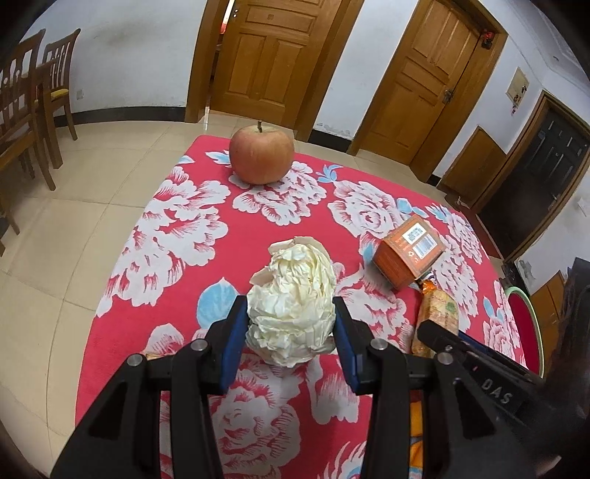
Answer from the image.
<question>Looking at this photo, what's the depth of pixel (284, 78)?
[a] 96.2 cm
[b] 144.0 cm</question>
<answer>b</answer>
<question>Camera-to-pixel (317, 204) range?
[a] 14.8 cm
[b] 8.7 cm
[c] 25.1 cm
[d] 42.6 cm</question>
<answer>c</answer>
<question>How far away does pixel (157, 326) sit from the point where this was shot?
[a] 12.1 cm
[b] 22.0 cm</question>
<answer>a</answer>
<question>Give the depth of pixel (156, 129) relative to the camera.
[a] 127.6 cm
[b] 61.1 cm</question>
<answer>a</answer>
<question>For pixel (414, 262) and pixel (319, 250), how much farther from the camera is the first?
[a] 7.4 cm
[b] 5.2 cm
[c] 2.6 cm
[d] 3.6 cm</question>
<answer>d</answer>
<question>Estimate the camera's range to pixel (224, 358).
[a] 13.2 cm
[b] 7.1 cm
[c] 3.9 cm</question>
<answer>b</answer>
